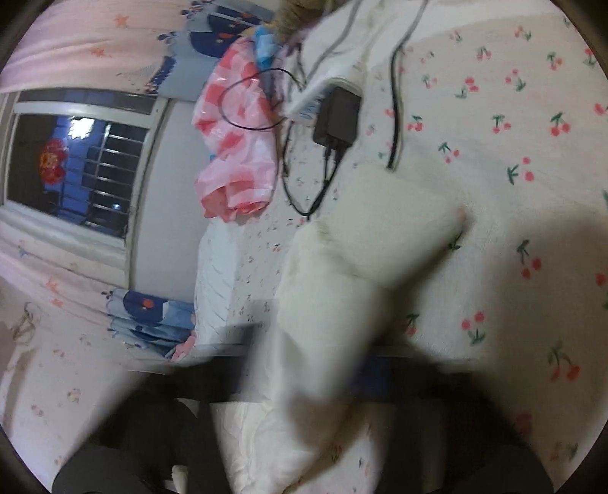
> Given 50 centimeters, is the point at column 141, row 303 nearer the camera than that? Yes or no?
No
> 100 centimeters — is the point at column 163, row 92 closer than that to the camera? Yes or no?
Yes
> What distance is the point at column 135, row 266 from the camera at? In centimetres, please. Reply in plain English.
89.3 centimeters.
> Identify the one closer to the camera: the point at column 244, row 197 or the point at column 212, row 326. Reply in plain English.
That would be the point at column 244, row 197.
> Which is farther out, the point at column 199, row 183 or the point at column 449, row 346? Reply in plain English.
The point at column 199, row 183 is more distant.
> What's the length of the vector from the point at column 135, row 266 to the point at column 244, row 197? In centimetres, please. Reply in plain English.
86.5 centimeters or so.
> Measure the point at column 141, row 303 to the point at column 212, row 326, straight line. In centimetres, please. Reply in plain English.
About 57.4 centimeters apart.
